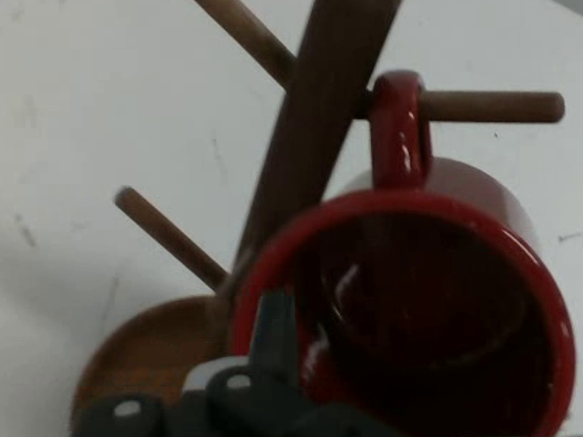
sensor-to-spot at pixel (316, 83) distance (centimeters): 25
greater camera distance (the spot at pixel (35, 162), the spot at pixel (191, 250)): spot at pixel (35, 162)
the spot at pixel (398, 149) observed depth (centimeters): 25
the spot at pixel (333, 290) vs the spot at pixel (217, 63) nearer camera: spot at pixel (333, 290)
the spot at pixel (431, 312) observed depth (centimeters): 30
